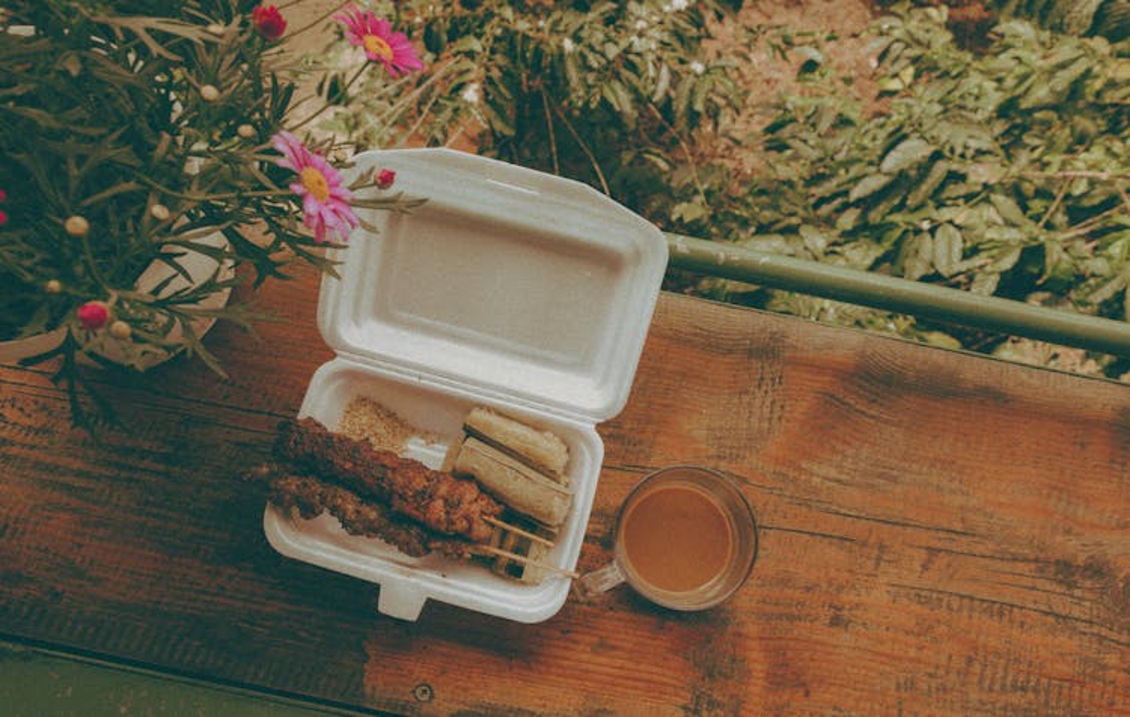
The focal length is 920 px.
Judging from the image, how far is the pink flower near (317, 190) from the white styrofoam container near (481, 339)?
17.8cm

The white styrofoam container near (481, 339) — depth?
53.4cm

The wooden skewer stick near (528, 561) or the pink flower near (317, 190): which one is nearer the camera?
the pink flower

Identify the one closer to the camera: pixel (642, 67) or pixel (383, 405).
pixel (383, 405)

